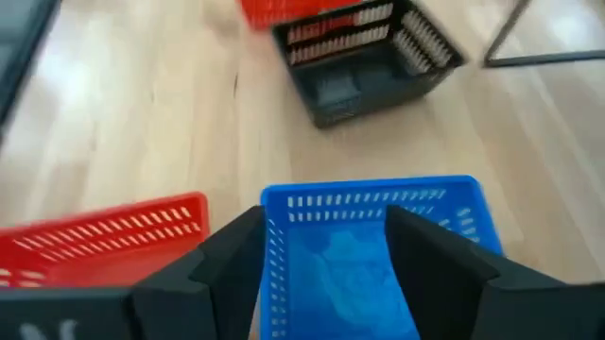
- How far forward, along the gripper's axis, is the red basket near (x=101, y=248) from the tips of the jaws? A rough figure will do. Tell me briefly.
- Approximately 11 centimetres.
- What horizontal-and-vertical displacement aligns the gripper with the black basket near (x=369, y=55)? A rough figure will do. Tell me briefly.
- 6 centimetres right and 6 centimetres up, then it's aligned.
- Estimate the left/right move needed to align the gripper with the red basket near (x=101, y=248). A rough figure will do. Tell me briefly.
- Estimate: 17 centimetres left.
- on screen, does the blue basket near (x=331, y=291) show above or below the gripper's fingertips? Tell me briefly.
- The blue basket near (x=331, y=291) appears below the gripper's fingertips in the shot.
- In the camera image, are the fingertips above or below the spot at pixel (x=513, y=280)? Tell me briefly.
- In the camera image, the fingertips are above the spot at pixel (x=513, y=280).
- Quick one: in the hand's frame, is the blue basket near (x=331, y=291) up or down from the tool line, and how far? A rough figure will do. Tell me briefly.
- 11 centimetres down in the wrist view.
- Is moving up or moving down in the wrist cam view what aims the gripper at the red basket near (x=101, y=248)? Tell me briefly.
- Needs to go down.
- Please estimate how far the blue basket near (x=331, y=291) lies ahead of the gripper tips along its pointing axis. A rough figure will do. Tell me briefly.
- 9 centimetres forward.
